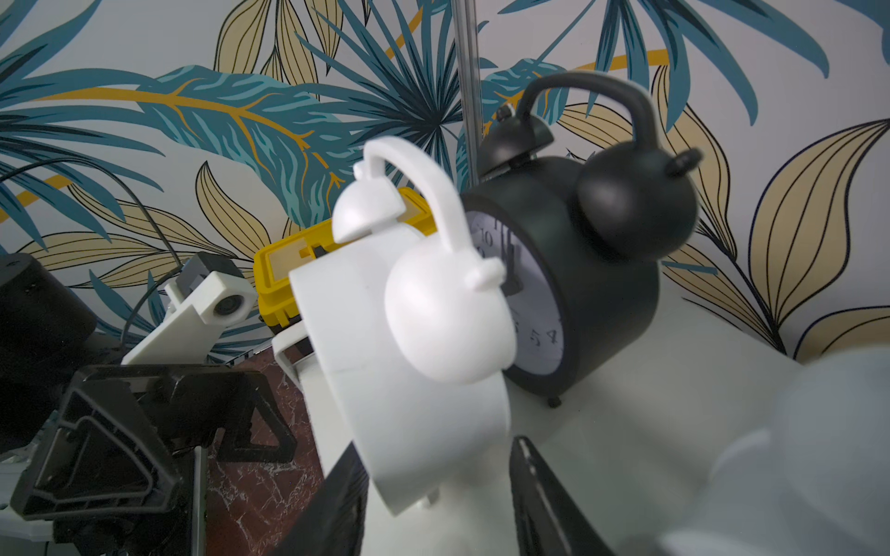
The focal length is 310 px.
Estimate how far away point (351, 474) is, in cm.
7.8
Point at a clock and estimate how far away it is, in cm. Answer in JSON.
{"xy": [579, 226], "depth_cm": 9.9}
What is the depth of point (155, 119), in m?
0.464
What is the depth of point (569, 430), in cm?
13.3
